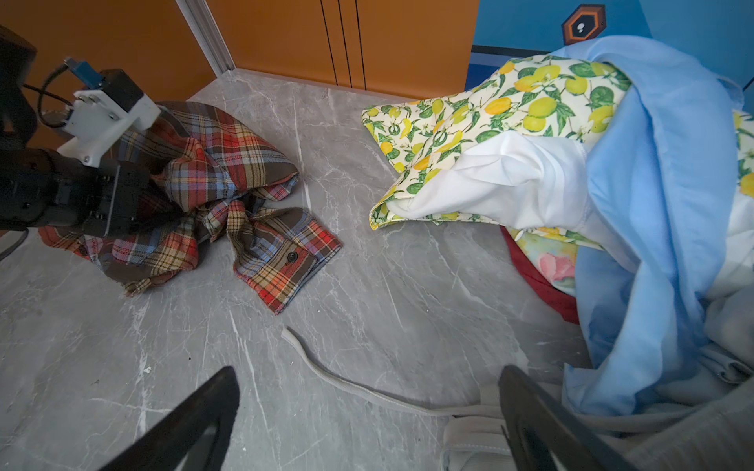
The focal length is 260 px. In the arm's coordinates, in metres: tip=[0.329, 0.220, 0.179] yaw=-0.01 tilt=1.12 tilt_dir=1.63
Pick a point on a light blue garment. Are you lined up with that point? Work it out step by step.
Light blue garment: at (661, 162)
Spot straight below the gripper: (391, 414)
Gap right in the picture ≈ 0.230 m
Gap up in the picture ≈ 0.147 m
Picture right, in the arm's axes = (cos(yaw), sin(yaw)) = (cos(-0.01), sin(-0.01)) = (1.000, -0.010)
Picture up, in the arm's axes = (-sin(yaw), cos(yaw)) = (0.010, 1.000)
Move = gap right · picture right + gap up · picture up = 0.230 · (1.000, -0.010) + 0.147 · (0.010, 1.000) = (0.231, 0.145) m
New position = tip + move = (0.329, 0.220) + (0.231, 0.145) = (0.560, 0.365) m
Distance to move = √(0.231² + 0.145²) = 0.273 m
Lined up (within 0.02 m)? 0.273 ≥ 0.02, so no
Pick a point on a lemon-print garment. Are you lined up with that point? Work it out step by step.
Lemon-print garment: at (548, 95)
Spot straight below the gripper: (391, 414)
Gap right in the picture ≈ 0.170 m
Gap up in the picture ≈ 0.229 m
Picture right, in the arm's axes = (cos(yaw), sin(yaw)) = (cos(-0.01), sin(-0.01)) = (1.000, -0.010)
Picture up, in the arm's axes = (-sin(yaw), cos(yaw)) = (0.010, 1.000)
Move = gap right · picture right + gap up · picture up = 0.170 · (1.000, -0.010) + 0.229 · (0.010, 1.000) = (0.172, 0.227) m
New position = tip + move = (0.329, 0.220) + (0.172, 0.227) = (0.501, 0.447) m
Distance to move = √(0.172² + 0.227²) = 0.285 m
Lined up (within 0.02 m)? 0.285 ≥ 0.02, so no
